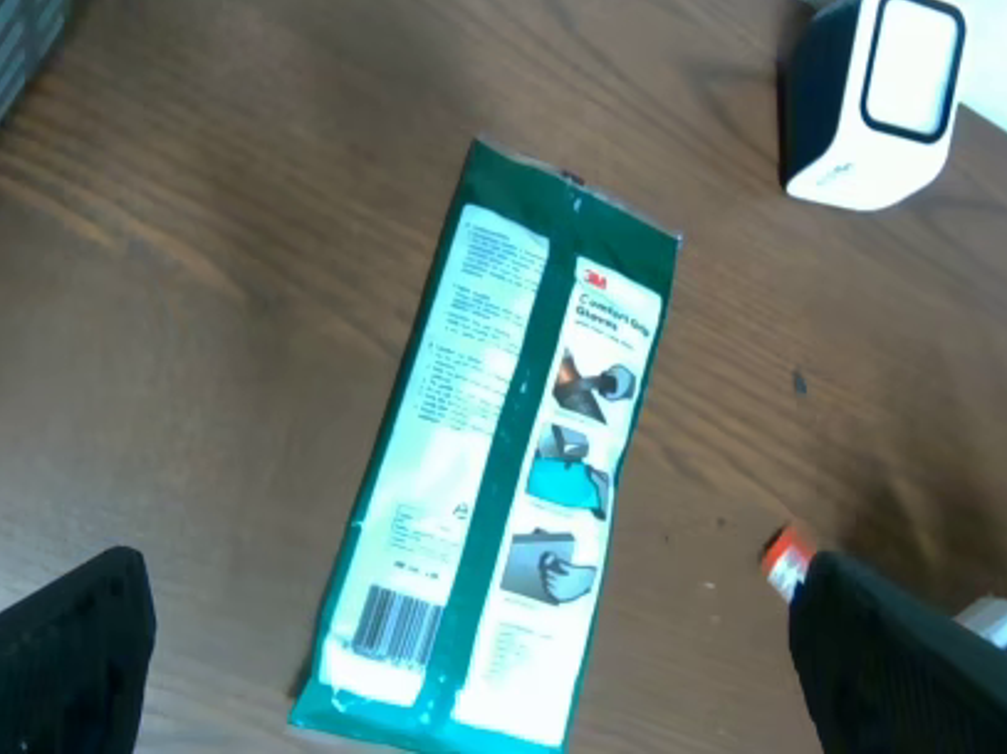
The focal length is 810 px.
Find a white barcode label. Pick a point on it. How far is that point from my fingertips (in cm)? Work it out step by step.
Where the fingertips would meet: pixel (459, 594), depth ≈ 9.5 cm
White barcode label: pixel (397, 629), depth ≈ 36.6 cm
Ahead = object depth - fingertip depth = 36.6 - 9.5 = 27.1 cm
Right of the fingertips ≈ -3.1 cm
Down from the fingertips ≈ 11.2 cm
Total distance = √(ahead² + right² + down²) = √(27.1² + (-3.1)² + 11.2²) = 29.5 cm
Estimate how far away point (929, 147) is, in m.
0.483
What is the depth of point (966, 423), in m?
0.542
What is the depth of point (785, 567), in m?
0.466
